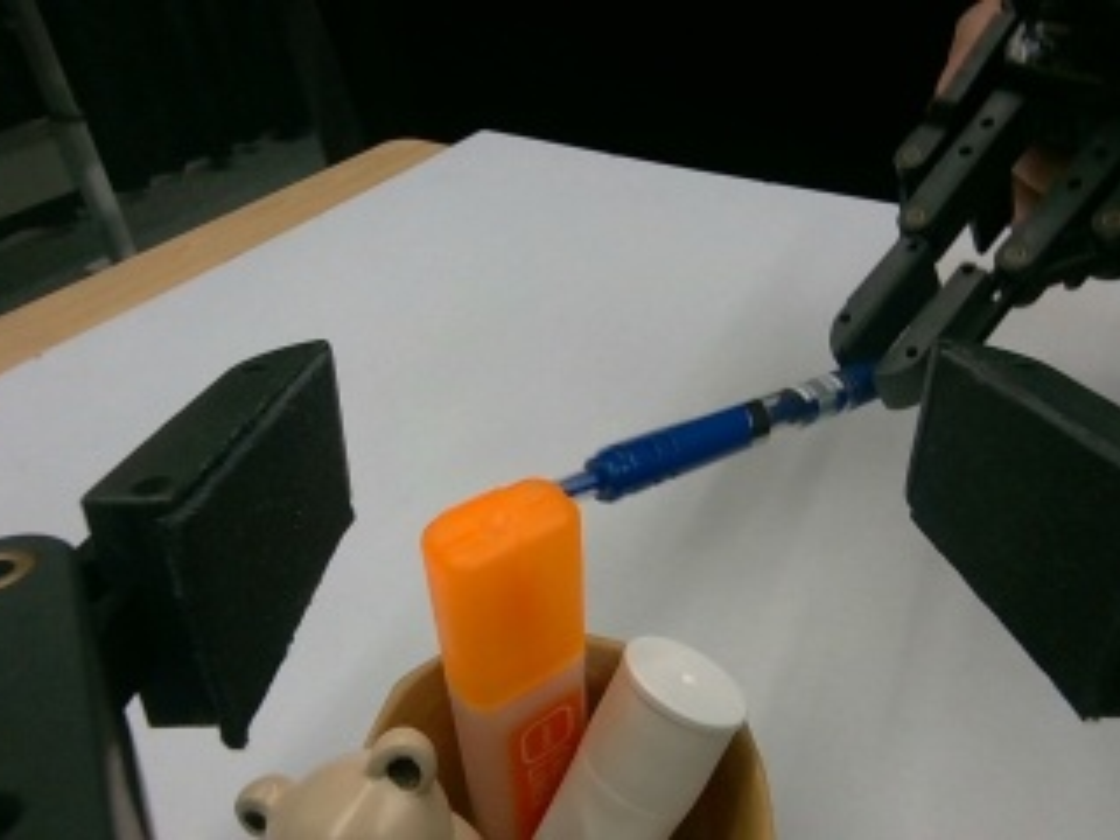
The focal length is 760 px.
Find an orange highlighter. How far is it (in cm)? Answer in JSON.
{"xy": [502, 544], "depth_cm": 12.1}
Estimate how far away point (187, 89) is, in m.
2.165
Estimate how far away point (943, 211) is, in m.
0.218
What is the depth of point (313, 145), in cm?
244.7
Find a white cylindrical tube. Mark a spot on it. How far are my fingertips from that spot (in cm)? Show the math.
Where the fingertips would meet: pixel (610, 387), depth ≈ 10.8 cm
White cylindrical tube: pixel (673, 708), depth ≈ 13.0 cm
Forward = object depth - fingertip depth = 13.0 - 10.8 = 2.2 cm
Right of the fingertips ≈ 1.2 cm
Down from the fingertips ≈ 5.4 cm
Straight-line distance = √(forward² + right² + down²) = √(2.2² + 1.2² + 5.4²) = 6.0 cm
